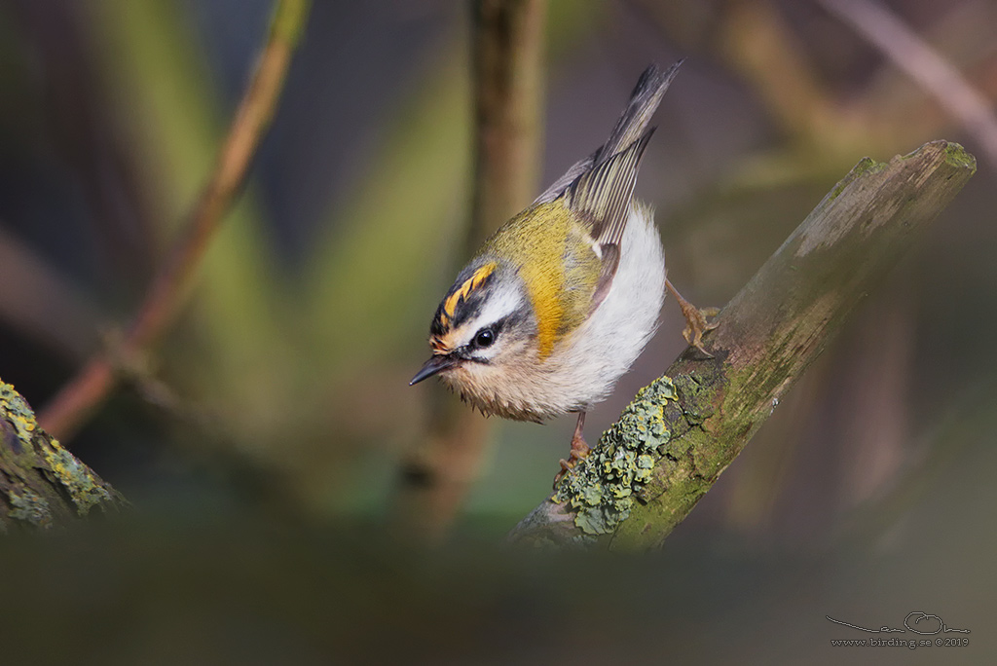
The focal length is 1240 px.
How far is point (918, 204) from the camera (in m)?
0.22
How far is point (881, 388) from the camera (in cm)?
36.8
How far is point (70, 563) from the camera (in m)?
0.14
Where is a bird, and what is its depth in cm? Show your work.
Pixel: (565, 290)
Endpoints: (493, 413), (681, 59)
Apparent size = sqrt((681 - 493)^2 + (413 - 59)^2) = 401 px
Actual size ≈ 9.5 cm
Distance from the camera = focal length * actual size / apparent size = 1240 * 9.5 / 401 = 29.4 cm
